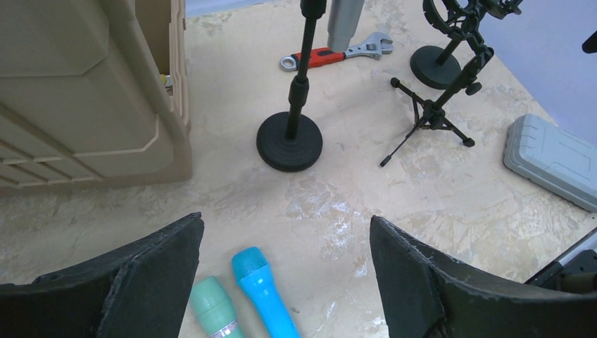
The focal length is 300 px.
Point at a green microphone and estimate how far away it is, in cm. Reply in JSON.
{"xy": [215, 310], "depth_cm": 35.4}
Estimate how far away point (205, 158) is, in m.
0.47
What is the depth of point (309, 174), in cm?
49.3
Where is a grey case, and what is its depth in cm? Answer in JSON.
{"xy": [552, 158], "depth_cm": 53.3}
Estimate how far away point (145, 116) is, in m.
0.19
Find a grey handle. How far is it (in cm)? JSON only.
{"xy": [345, 21], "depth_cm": 29.4}
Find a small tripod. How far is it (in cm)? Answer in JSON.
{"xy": [431, 116], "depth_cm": 50.7}
